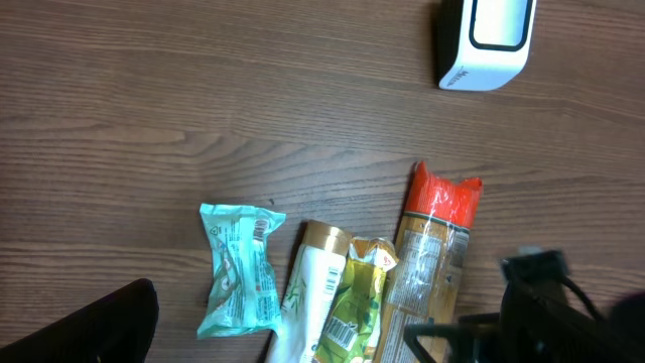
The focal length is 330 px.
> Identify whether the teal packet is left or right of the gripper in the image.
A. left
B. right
A. left
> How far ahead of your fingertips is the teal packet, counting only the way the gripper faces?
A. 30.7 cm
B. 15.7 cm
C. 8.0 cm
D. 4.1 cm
B. 15.7 cm
